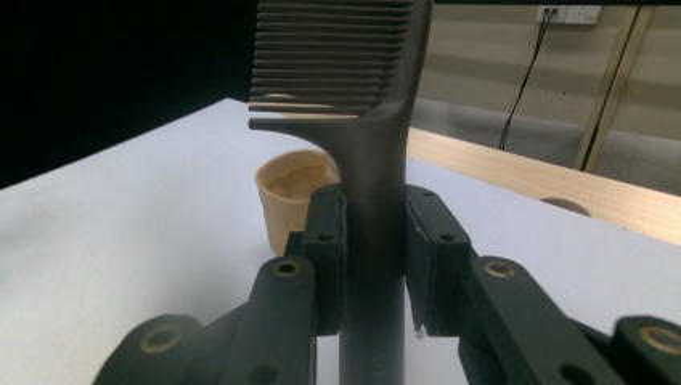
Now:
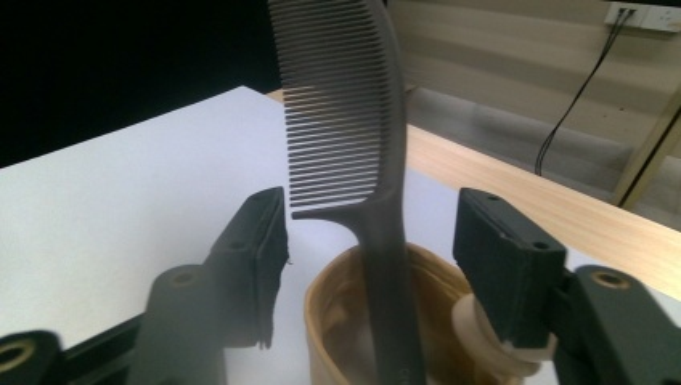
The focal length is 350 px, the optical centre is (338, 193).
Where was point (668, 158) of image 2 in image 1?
[610, 131]
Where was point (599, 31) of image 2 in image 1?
[532, 29]
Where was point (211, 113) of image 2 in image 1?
[204, 121]
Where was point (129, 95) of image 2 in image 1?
[137, 119]
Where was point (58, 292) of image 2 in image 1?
[116, 228]
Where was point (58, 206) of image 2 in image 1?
[104, 187]
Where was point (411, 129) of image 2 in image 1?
hidden
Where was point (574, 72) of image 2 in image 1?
[515, 66]
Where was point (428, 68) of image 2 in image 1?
hidden
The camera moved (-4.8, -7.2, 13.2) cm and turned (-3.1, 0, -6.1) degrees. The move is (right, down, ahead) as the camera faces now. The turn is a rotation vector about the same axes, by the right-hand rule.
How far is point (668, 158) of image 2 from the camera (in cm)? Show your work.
Same point in image 1: (610, 131)
Lens distortion: small
Without the rotation = (610, 131) rotated by (3.1, 0, 6.1) degrees = (619, 141)
Parallax in x = 619 - 668 = -49 px
Pixels from centre = 619 - 338 = 281 px
Depth = (focal length · move right - pixels from centre · move ahead) / parallax = (350 · (-4.8) - 281 · 13.2) / (-49) = (-1680 - 3709.2) / (-49) = -5389.2 / (-49) = 110.0 cm
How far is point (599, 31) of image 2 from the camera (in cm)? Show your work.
Same point in image 1: (532, 29)
Lens distortion: small
Without the rotation = (532, 29) rotated by (3.1, 0, 6.1) degrees = (555, 28)
Parallax in x = 555 - 599 = -44 px
Pixels from centre = 555 - 338 = 217 px
Depth = (focal length · move right - pixels from centre · move ahead) / parallax = (350 · (-4.8) - 217 · 13.2) / (-44) = (-1680 - 2864.4) / (-44) = -4544.4 / (-44) = 103.3 cm
